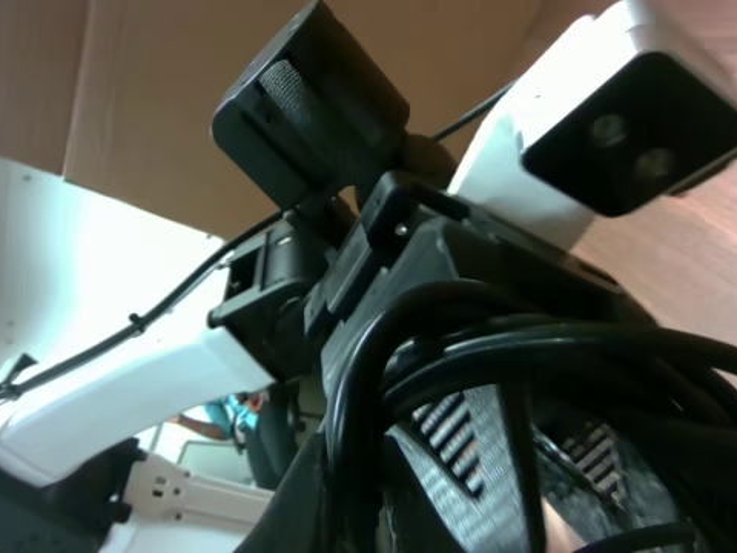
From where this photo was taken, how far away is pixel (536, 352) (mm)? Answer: around 97 millimeters
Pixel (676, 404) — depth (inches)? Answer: around 4.2 inches
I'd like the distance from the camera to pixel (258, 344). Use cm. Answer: around 24.5 centimeters
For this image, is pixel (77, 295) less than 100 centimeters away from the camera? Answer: no
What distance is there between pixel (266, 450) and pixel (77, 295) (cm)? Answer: around 123.5 centimeters
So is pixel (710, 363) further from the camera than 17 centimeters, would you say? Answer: no
